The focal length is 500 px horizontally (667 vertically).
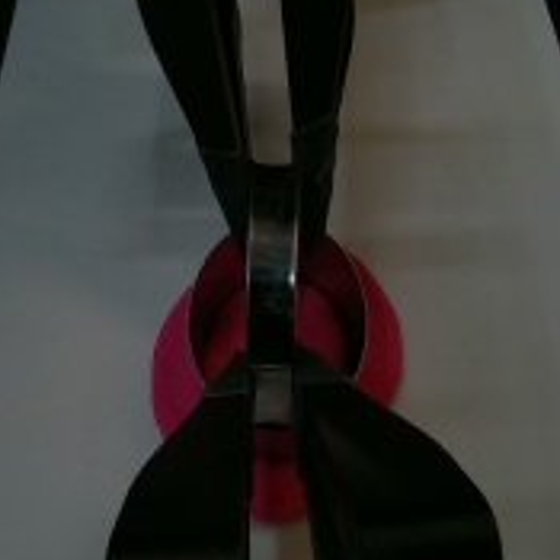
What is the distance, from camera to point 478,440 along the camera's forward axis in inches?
6.37

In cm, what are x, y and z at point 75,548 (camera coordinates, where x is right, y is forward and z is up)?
(-6.4, 14.9, -6.3)

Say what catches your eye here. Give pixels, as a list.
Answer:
- cutter [273,267]
- dough [193,382]

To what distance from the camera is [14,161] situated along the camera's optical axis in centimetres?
19.8

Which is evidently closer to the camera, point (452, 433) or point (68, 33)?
point (452, 433)

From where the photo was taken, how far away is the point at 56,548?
0.488 feet

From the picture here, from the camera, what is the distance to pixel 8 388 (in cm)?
16.8

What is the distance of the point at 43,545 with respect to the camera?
0.149m

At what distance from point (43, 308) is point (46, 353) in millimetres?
14

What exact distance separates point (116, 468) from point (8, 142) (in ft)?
0.372

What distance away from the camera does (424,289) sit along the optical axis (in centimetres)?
17.8

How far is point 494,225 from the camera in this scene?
0.187 m

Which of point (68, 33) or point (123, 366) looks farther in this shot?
point (68, 33)

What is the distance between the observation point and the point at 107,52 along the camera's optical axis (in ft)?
0.704

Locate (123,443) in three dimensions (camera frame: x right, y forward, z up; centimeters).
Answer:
(-5.2, 16.1, -4.0)

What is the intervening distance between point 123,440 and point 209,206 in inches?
2.91

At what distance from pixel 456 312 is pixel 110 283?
0.403 feet
